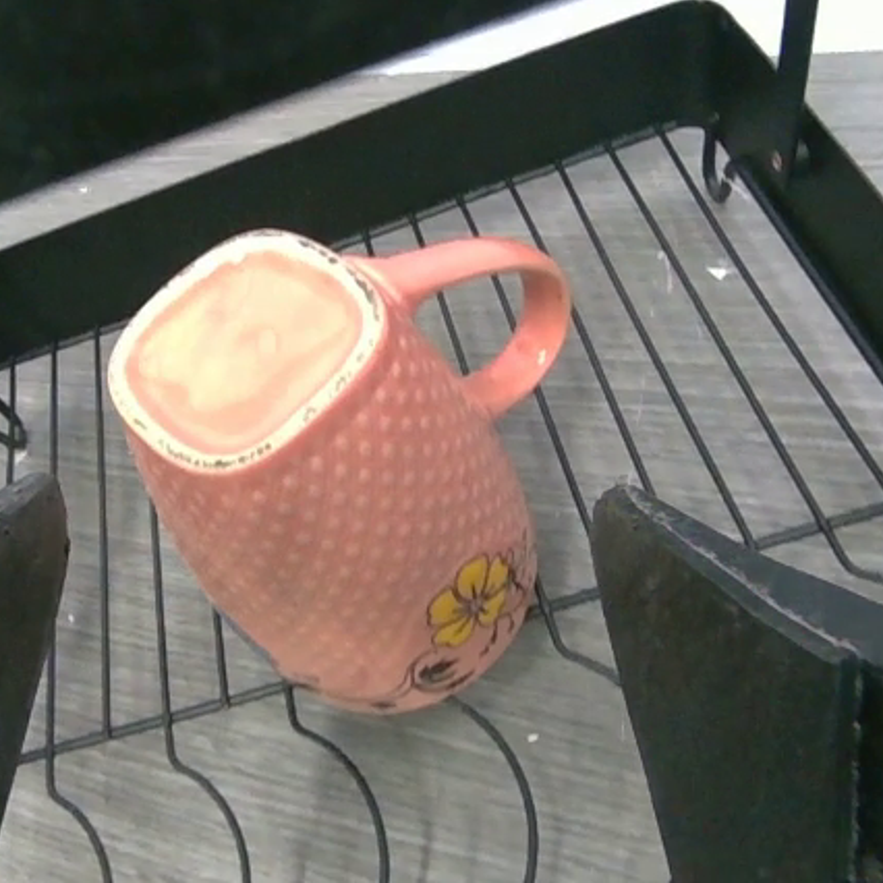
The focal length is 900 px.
Question: Does nudging the handle toward the left edge of the picture mean closing in on the orange mug sideways?
Answer: Yes

Question: If I tell a helper to swap the handle with the orange mug, in which direction would they carry the handle across the image, left or right?
Answer: Left

